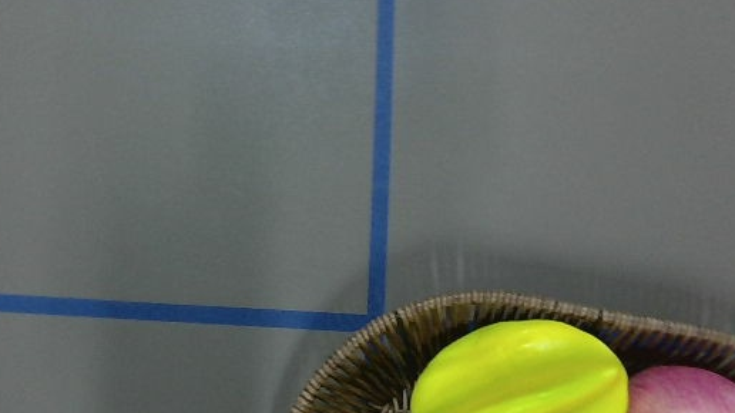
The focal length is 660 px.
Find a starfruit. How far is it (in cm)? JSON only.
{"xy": [537, 378], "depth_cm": 30.1}
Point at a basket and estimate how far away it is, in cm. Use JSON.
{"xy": [351, 409], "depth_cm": 34.6}
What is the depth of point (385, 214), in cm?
38.0
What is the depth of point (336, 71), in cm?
38.9
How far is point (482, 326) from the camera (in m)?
0.336
